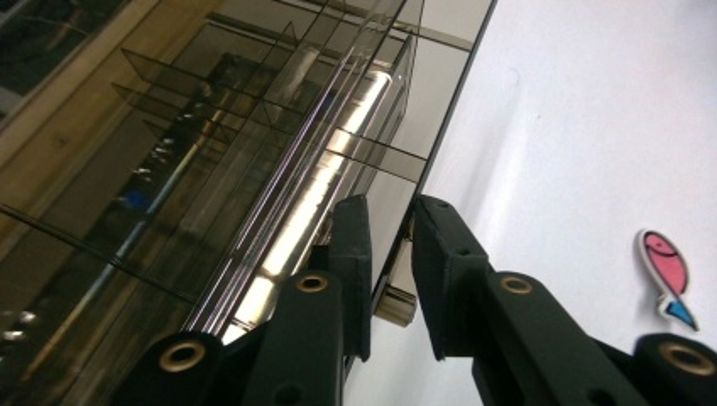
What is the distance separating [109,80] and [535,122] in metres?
0.247

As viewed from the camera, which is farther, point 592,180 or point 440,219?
point 592,180

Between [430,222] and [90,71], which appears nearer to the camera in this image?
[430,222]

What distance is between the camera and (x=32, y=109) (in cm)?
15.0

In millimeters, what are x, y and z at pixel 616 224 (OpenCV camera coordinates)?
(151, 12, 213)

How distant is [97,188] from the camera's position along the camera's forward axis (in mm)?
193

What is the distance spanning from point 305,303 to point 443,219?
0.041 m

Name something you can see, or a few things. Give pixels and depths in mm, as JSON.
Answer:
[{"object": "fish", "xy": [663, 274], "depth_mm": 193}]

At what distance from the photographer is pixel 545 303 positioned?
6.4 centimetres

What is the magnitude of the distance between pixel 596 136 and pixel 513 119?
54mm

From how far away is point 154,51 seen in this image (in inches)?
7.67

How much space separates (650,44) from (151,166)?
35.2 centimetres

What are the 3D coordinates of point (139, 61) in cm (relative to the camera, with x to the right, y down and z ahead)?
(-11.4, -7.3, 18.9)

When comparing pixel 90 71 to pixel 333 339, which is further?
pixel 90 71

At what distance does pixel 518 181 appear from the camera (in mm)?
224

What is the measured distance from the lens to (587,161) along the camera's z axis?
22.9 cm

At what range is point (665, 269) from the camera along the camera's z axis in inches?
7.69

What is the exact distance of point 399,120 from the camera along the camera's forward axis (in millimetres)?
235
